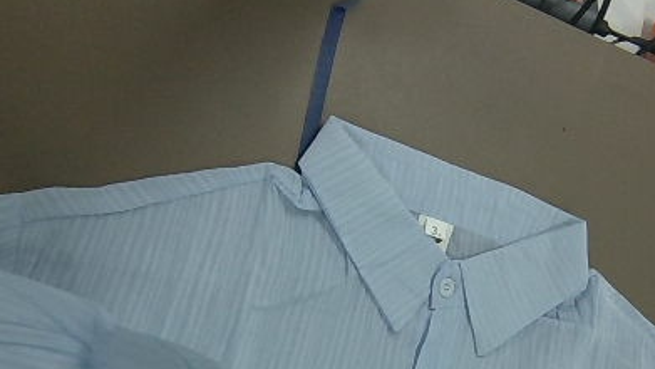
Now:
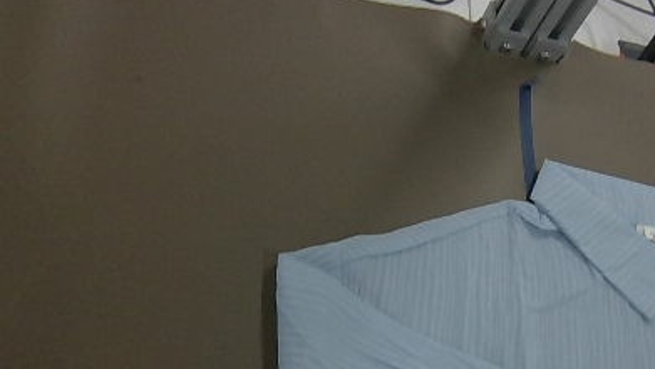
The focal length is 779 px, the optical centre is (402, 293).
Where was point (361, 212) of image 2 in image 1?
[65, 152]
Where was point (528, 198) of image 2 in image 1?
[295, 164]
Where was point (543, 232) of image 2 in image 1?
[301, 211]
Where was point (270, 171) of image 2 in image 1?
out of view
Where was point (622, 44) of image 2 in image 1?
out of view
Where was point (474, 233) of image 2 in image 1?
[212, 202]
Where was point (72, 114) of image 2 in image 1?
out of view
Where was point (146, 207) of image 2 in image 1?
out of view
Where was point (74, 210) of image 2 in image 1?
out of view
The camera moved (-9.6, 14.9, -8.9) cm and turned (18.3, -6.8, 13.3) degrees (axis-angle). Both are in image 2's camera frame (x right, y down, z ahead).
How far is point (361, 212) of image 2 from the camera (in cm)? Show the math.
Match in image 1: (65, 152)
Lens distortion: small
Without the rotation = (65, 152) rotated by (-18.3, 6.8, -13.3) degrees = (174, 470)
Disparity in y = 470 - 212 = 258 px
Pixels from centre = 470 - 293 = 177 px
Depth = (focal length · move down - pixels from centre · move ahead) / disparity = (779 · 14.9 - 177 · (-8.9)) / 258 = (11607.1 - (-1575.3)) / 258 = 13182.4 / 258 = 51.1 cm
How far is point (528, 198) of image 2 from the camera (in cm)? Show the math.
Match in image 1: (295, 164)
Lens distortion: small
Without the rotation = (295, 164) rotated by (-18.3, 6.8, -13.3) degrees = (390, 430)
Disparity in y = 430 - 198 = 232 px
Pixels from centre = 430 - 293 = 137 px
Depth = (focal length · move down - pixels from centre · move ahead) / disparity = (779 · 14.9 - 137 · (-8.9)) / 232 = (11607.1 - (-1219.3)) / 232 = 12826.4 / 232 = 55.3 cm
